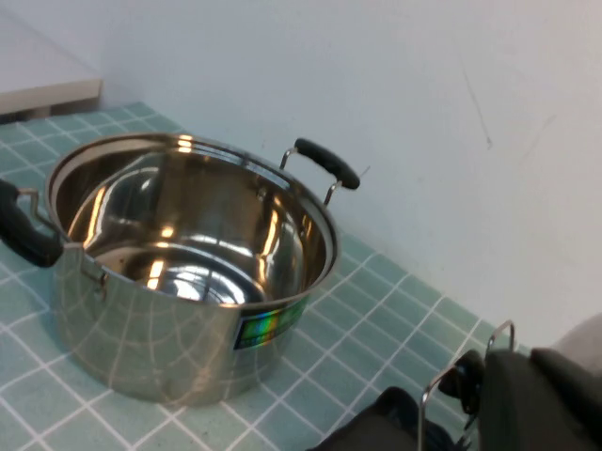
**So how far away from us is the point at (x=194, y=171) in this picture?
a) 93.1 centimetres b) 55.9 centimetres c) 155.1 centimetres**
b

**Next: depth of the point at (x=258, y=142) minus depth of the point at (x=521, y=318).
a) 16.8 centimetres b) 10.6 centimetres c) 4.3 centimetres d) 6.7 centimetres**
b

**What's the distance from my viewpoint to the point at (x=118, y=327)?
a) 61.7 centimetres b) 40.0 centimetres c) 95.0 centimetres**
b

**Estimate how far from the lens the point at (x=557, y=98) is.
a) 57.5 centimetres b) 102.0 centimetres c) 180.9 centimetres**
a

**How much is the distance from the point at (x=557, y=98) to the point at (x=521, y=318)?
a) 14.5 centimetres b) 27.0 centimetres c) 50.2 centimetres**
b

